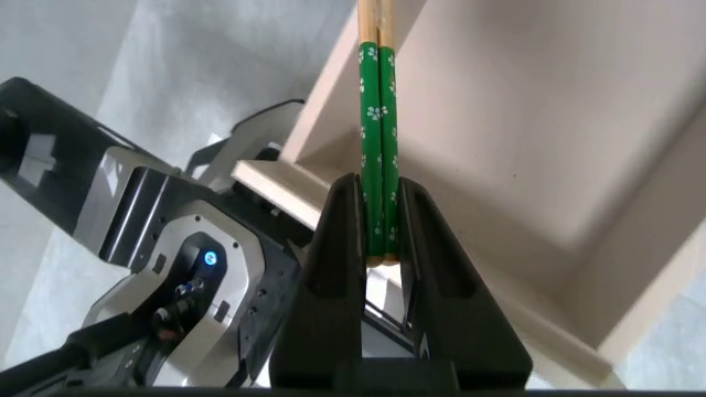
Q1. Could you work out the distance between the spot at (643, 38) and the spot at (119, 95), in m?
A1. 1.319

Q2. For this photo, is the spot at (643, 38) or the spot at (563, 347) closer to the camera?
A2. spot at (563, 347)

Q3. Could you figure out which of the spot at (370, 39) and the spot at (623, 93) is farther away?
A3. spot at (623, 93)

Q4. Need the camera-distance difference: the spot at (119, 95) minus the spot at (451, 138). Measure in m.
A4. 0.691

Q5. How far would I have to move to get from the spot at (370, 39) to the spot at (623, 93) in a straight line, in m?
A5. 0.416

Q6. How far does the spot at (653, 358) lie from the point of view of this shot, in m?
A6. 0.782

